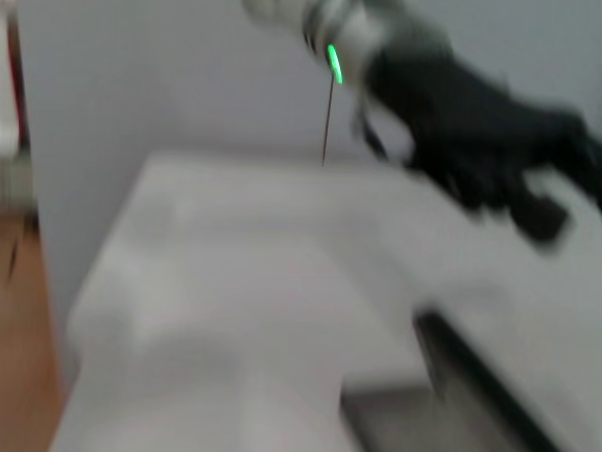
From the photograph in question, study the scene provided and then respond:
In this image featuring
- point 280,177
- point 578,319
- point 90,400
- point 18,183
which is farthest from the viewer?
point 18,183

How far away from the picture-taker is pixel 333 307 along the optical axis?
1.633ft

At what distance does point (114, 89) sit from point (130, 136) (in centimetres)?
6.1

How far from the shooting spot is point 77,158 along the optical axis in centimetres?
80.1

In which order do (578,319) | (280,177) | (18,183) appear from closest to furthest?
1. (578,319)
2. (280,177)
3. (18,183)

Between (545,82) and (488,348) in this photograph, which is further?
(545,82)

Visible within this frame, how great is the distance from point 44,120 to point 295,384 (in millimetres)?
532

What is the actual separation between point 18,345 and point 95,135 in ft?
2.917

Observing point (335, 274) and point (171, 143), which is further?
point (171, 143)

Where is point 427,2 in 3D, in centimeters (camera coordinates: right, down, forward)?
(14.3, -25.3, 71.9)

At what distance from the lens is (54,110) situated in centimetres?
76.9

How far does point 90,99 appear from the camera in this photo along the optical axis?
762 mm

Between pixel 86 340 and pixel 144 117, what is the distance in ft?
1.326

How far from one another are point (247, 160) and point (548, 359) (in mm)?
442

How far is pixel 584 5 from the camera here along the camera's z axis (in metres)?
0.731

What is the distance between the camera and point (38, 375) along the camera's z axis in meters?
1.389

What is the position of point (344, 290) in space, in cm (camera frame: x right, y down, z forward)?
(3.6, 5.4, 52.2)

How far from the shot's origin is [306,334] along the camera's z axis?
46.0 centimetres

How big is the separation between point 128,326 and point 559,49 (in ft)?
1.950

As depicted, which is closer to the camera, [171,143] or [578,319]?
[578,319]

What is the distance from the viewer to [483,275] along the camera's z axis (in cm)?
57.6

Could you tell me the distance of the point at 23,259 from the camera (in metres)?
1.785

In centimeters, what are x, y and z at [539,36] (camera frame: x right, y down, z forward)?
(27.9, -22.2, 74.4)
